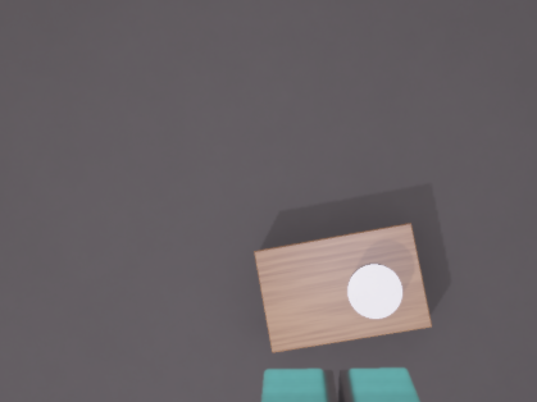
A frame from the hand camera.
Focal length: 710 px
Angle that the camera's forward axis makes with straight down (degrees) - 7°
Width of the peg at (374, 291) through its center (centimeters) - 2.5 centimetres
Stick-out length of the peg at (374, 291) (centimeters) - 1.2 centimetres
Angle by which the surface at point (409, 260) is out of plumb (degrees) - 90°
